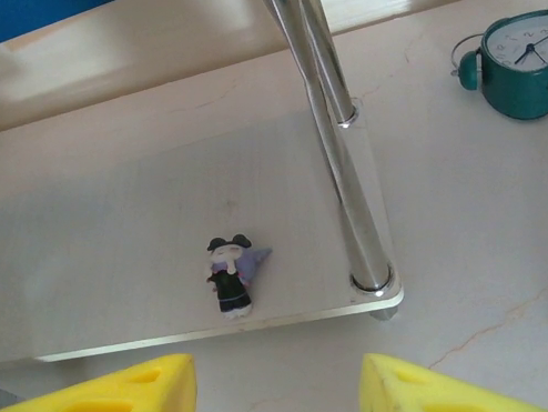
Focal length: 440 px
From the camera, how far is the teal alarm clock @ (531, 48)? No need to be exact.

380 millimetres

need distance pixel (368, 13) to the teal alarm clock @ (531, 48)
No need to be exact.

226 millimetres

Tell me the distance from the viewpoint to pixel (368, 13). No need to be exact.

551 millimetres

